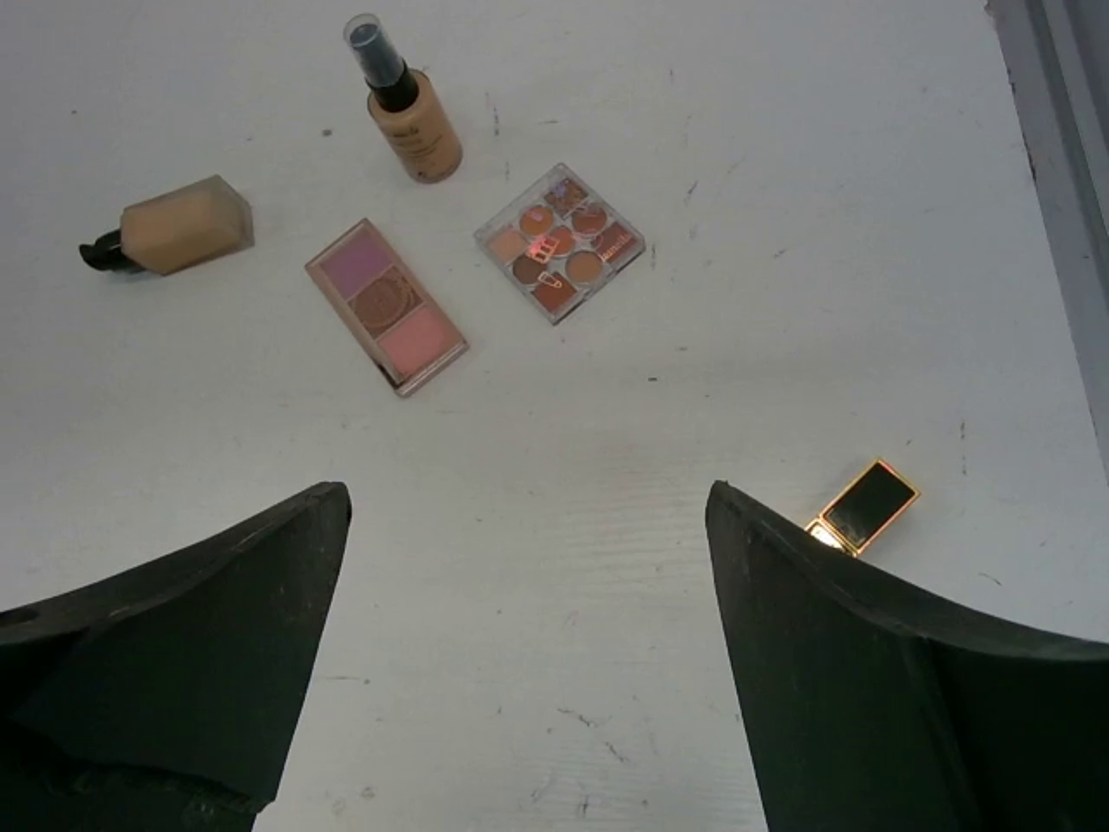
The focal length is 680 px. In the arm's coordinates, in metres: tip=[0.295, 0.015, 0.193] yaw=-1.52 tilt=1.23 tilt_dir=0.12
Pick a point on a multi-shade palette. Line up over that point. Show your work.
Multi-shade palette: pixel (560, 241)
Where the gripper would land: (619, 587)
Gap right in the image ≈ -0.025 m
Gap up in the image ≈ 0.180 m
Image right, in the arm's axes = (cos(yaw), sin(yaw)) = (cos(-1.52), sin(-1.52)) = (0.051, -0.999)
Image up, in the arm's axes = (-sin(yaw), cos(yaw)) = (0.999, 0.051)
Move = gap right × image right + gap up × image up = -0.025 × (0.051, -0.999) + 0.180 × (0.999, 0.051) = (0.179, 0.034) m
Target = tip + move = (0.295, 0.015) + (0.179, 0.034) = (0.474, 0.049) m
Distance to move = √(0.179² + 0.034²) = 0.182 m
Lined up before moving (within 0.02 m)? 0.182 ≥ 0.02, so no
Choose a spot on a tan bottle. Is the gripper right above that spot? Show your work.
Tan bottle: pixel (406, 108)
Where the gripper would land: (619, 587)
Gap right in the image ≈ -0.097 m
Gap up in the image ≈ 0.238 m
Image right, in the arm's axes = (cos(yaw), sin(yaw)) = (cos(-1.52), sin(-1.52)) = (0.051, -0.999)
Image up, in the arm's axes = (-sin(yaw), cos(yaw)) = (0.999, 0.051)
Move = gap right × image right + gap up × image up = -0.097 × (0.051, -0.999) + 0.238 × (0.999, 0.051) = (0.233, 0.109) m
Target = tip + move = (0.295, 0.015) + (0.233, 0.109) = (0.528, 0.124) m
Distance to move = √(0.233² + 0.109²) = 0.257 m
Lined up (within 0.02 m)? 0.257 ≥ 0.02, so no
